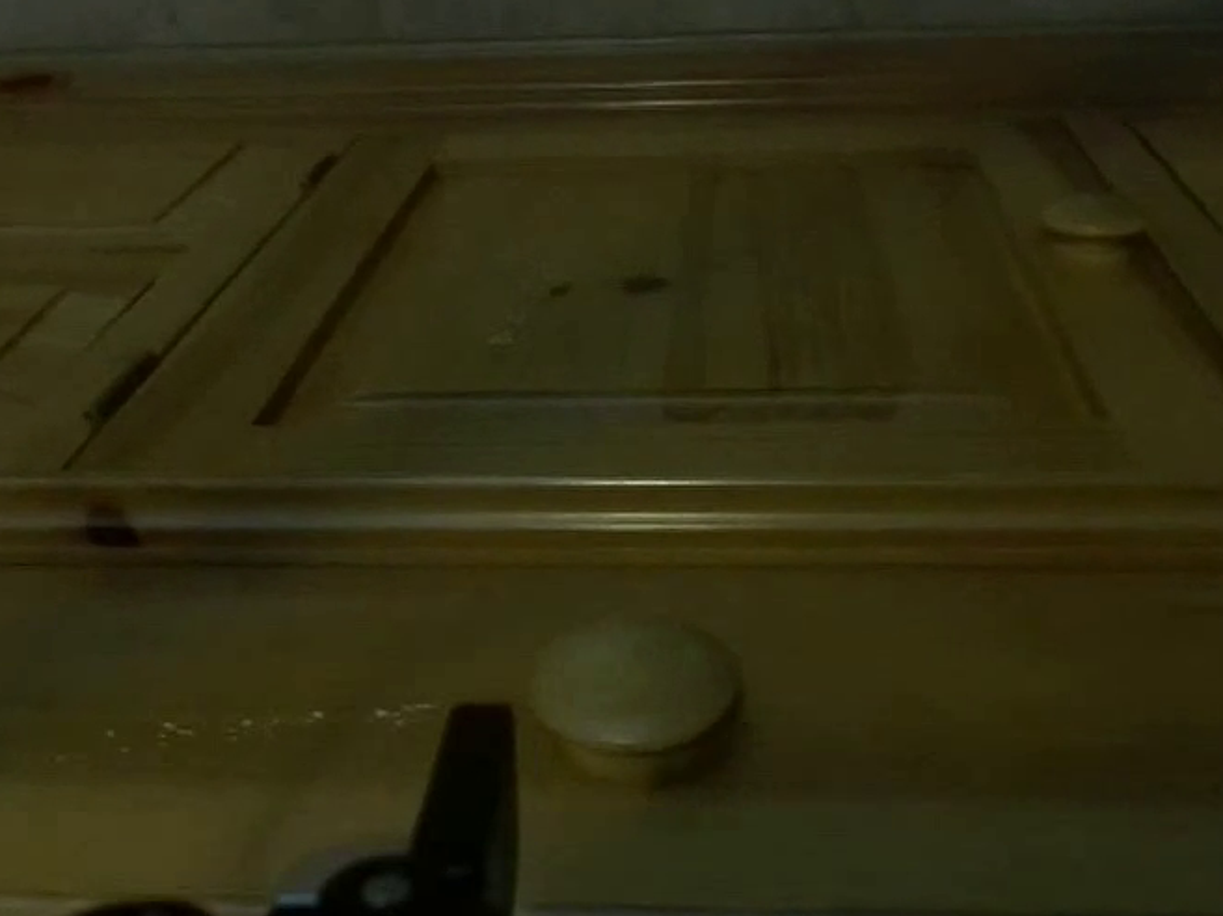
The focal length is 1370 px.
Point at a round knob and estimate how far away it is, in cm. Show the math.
Pixel: (639, 691)
Endpoints: (531, 682), (739, 714)
Size in pixels = √((739 - 531)² + (714 - 682)²) = 210 px
Actual size ≈ 4.7 cm
Distance = focal length × actual size / size in pixels = 1370 × 4.7 / 210 = 30.7 cm
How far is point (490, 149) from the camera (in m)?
0.73
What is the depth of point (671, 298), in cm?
53.6
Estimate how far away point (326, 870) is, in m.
0.28
